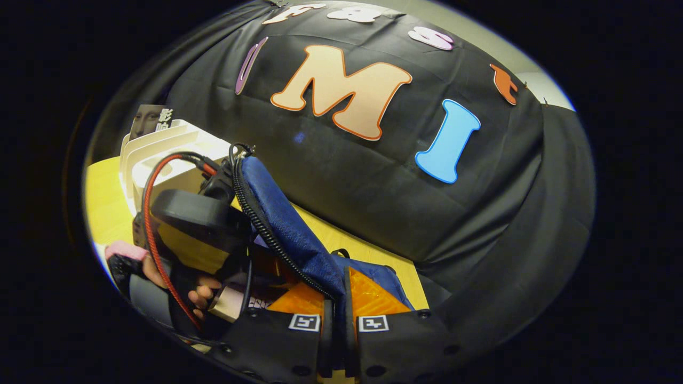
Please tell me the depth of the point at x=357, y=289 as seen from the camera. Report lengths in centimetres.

9.5cm

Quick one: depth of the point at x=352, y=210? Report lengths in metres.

0.555m

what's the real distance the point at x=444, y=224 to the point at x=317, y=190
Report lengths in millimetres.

458mm

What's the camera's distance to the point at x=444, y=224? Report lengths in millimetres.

509mm

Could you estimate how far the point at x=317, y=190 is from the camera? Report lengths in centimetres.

55.4cm

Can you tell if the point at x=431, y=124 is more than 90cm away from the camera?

nope

